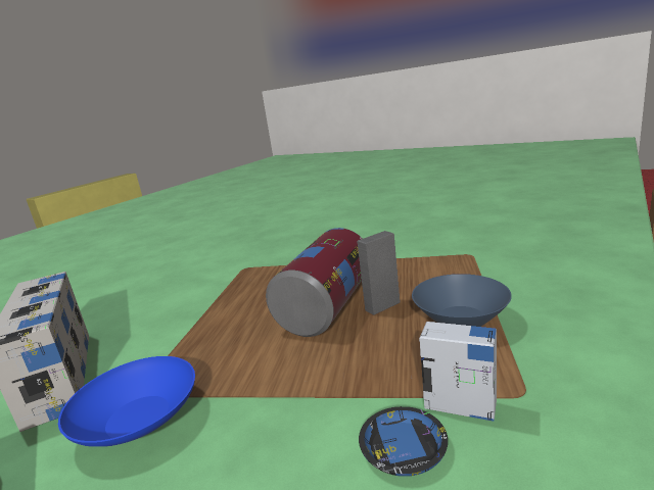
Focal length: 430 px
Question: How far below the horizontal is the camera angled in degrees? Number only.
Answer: 19

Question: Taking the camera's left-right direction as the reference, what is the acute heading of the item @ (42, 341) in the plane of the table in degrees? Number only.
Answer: 64

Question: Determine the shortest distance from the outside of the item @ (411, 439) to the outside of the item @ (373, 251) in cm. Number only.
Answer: 13.5

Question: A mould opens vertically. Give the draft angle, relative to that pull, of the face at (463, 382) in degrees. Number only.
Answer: 0

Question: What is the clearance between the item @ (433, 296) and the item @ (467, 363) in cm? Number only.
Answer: 5.7

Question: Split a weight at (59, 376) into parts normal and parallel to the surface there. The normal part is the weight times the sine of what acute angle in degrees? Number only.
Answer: 0

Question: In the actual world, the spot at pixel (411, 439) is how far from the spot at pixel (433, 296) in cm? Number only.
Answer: 16.4

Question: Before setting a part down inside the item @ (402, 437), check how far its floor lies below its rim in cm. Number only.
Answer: 0.6

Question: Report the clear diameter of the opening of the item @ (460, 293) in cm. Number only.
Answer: 8.0

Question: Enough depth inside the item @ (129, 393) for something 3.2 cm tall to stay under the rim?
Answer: No.

